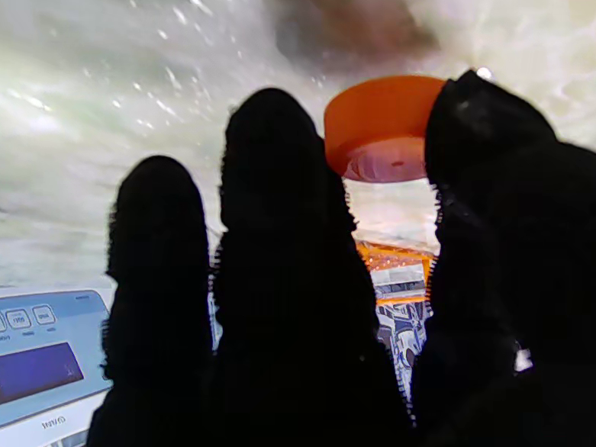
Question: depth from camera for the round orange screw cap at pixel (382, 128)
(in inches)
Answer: 3.6

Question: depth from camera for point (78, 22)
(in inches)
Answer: 3.5

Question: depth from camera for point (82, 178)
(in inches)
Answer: 7.1

